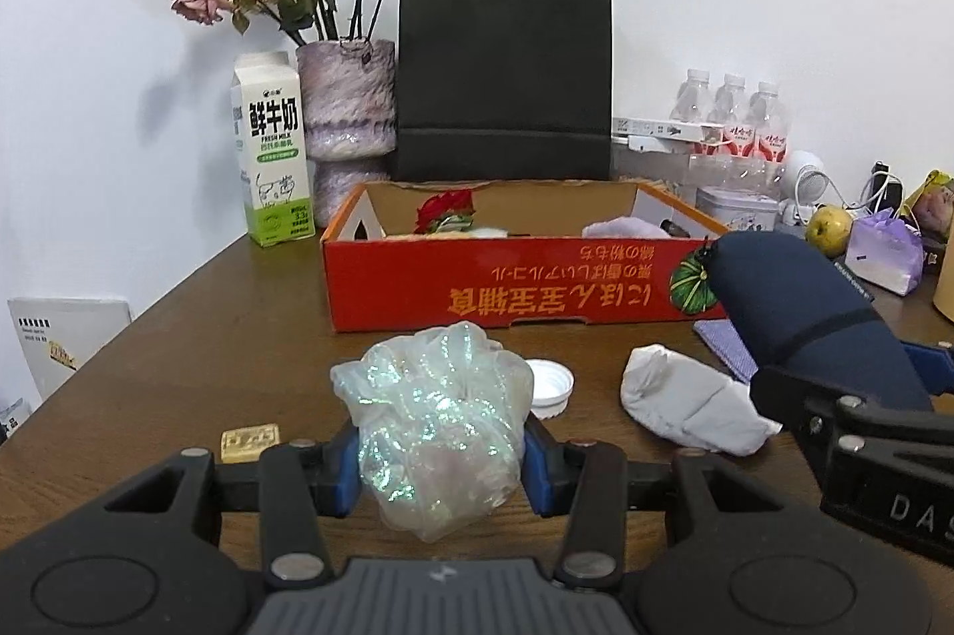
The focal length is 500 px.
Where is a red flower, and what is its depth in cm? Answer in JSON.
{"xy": [456, 202], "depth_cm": 40.2}
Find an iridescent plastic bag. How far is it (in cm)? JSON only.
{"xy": [438, 403], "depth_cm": 12.4}
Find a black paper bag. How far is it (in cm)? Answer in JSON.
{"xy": [505, 57], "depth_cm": 51.9}
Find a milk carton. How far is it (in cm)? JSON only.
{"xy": [267, 103], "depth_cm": 50.9}
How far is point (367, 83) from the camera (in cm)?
53.4
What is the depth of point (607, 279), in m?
0.35
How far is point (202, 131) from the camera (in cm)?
67.8
